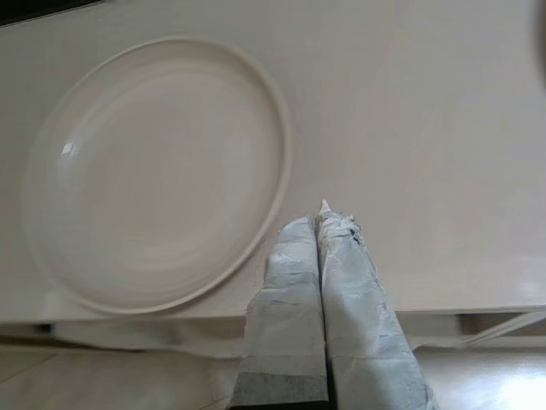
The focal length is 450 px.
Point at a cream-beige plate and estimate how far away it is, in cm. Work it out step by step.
Location: (159, 164)
Edge pixels: (70, 294), (243, 55)
Apparent size = √((243 - 70)² + (294 - 55)²) = 295 px
Real size ≈ 19.9 cm
Depth = focal length × real size / apparent size = 450 × 19.9 / 295 = 30.4 cm
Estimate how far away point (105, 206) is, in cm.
33.4
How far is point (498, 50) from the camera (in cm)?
28.5
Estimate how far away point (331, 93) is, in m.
0.308
